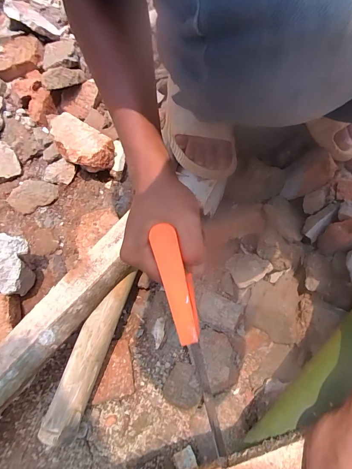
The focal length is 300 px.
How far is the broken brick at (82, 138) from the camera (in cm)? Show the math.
Opposite edges: (49, 125), (113, 163)
Actual size ≈ 14.4 cm
Size in pixels = sqrt((113 - 49)^2 + (163 - 125)^2) = 74 px
Depth = focal length * actual size / size in pixels = 300 * 14.4 / 74 = 58.4 cm
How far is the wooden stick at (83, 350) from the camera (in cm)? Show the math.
Opposite edges: (120, 282), (57, 446)
Actual size ≈ 24.9 cm
Size in pixels = sqrt((120 - 57)^2 + (446 - 282)^2) = 176 px
Depth = focal length * actual size / size in pixels = 300 * 24.9 / 176 = 42.4 cm
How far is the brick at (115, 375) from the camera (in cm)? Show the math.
Opposite edges: (124, 339), (98, 404)
Actual size ≈ 10.8 cm
Size in pixels = sqrt((124 - 98)^2 + (404 - 339)^2) = 70 px
Depth = focal length * actual size / size in pixels = 300 * 10.8 / 70 = 46.3 cm
